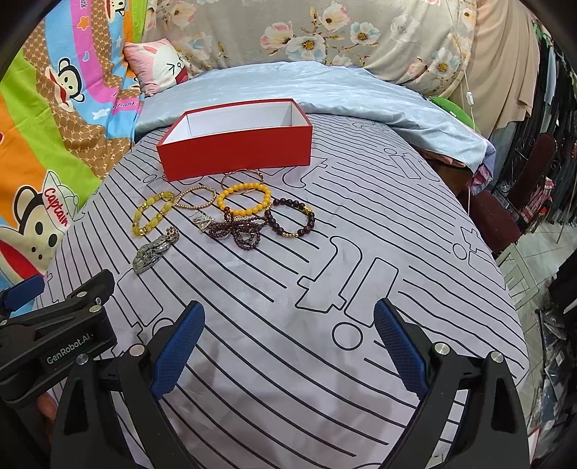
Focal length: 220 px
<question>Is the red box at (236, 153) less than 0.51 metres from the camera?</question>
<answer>Yep.</answer>
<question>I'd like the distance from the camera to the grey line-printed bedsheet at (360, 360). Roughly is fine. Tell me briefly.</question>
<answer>0.15 metres or so.</answer>
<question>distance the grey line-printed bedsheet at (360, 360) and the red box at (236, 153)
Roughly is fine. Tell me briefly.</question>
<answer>roughly 0.29 metres</answer>
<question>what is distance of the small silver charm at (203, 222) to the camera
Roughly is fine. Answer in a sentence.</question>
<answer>It's about 0.25 metres away.</answer>
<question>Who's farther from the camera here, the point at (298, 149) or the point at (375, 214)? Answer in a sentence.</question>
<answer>The point at (298, 149) is further away.</answer>
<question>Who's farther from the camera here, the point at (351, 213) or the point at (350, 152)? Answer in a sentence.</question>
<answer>I think the point at (350, 152).</answer>
